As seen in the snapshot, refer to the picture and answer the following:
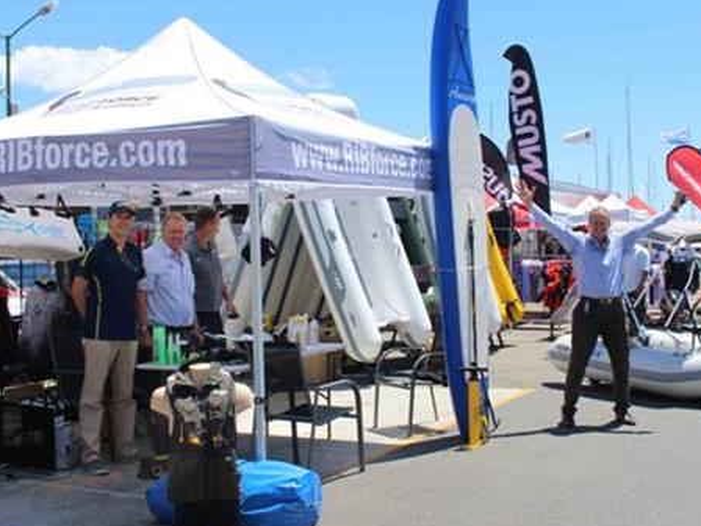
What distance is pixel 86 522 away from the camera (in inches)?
236

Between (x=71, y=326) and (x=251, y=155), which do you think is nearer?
(x=251, y=155)

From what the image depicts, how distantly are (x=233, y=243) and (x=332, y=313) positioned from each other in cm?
296

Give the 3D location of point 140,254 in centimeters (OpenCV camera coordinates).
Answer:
(-161, -7, 752)

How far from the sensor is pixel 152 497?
593 centimetres

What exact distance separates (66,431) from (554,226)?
14.9ft

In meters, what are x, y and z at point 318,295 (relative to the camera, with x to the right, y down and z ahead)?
(-0.40, 0.40, 12.35)

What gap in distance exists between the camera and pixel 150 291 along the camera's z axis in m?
7.69

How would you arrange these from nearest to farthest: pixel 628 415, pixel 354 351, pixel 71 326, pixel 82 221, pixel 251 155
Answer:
1. pixel 251 155
2. pixel 71 326
3. pixel 628 415
4. pixel 354 351
5. pixel 82 221

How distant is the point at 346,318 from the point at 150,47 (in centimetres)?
420

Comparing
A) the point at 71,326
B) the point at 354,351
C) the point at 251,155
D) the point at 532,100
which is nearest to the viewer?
the point at 251,155

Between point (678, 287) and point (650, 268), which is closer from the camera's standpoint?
point (650, 268)

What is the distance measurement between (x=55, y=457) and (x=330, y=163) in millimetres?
2952

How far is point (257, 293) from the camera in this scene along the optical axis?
640 cm

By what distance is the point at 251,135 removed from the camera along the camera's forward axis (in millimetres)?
5922

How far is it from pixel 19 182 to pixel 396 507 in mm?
3266

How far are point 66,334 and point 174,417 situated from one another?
2.67 meters

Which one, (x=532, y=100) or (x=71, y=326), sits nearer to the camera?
(x=71, y=326)

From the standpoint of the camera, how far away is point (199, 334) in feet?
26.9

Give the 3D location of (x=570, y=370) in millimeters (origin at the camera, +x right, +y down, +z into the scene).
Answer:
(2009, 978, 8828)

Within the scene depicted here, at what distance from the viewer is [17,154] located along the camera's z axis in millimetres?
6578

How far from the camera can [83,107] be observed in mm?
7133

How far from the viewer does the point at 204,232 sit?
8.65 meters
